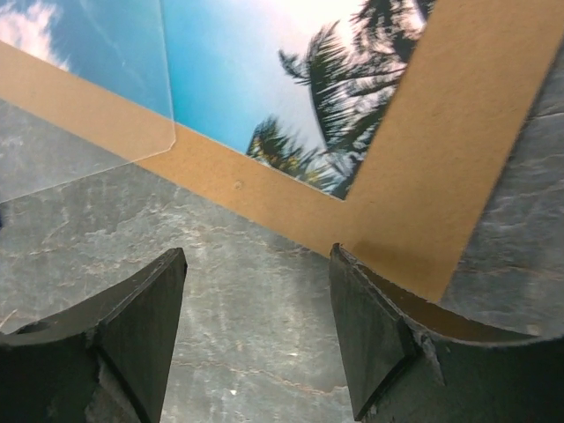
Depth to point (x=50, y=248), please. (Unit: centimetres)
26.0
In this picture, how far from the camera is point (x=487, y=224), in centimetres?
14.1
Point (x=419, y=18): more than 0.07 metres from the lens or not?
Yes.
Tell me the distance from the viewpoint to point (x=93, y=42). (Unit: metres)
0.234
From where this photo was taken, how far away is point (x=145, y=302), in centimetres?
9.6
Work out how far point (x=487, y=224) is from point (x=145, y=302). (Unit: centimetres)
11.9
